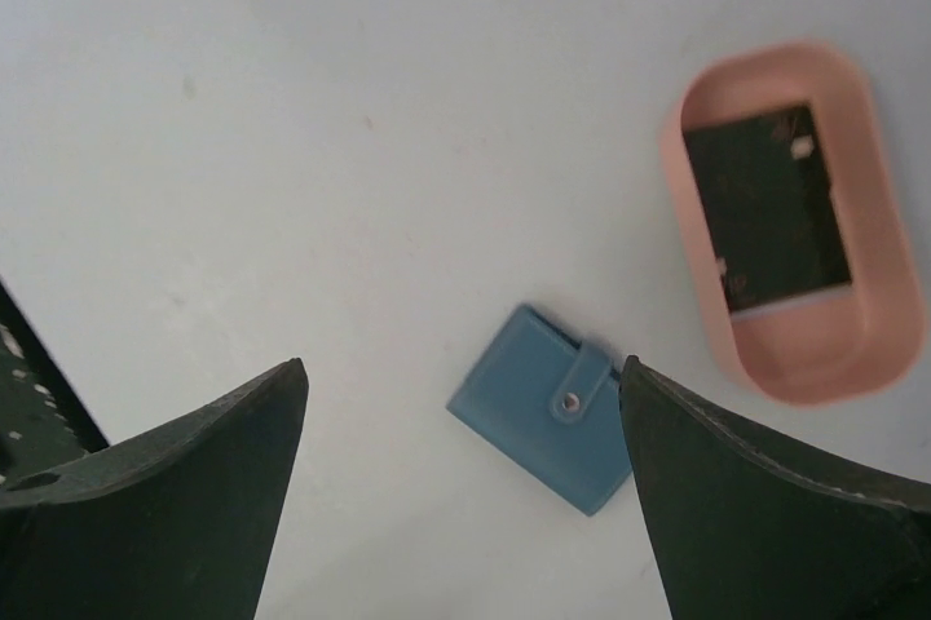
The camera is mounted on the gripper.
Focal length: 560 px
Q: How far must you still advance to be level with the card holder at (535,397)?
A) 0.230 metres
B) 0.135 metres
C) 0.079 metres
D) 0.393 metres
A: C
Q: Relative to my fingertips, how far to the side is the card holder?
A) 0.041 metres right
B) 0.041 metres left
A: A
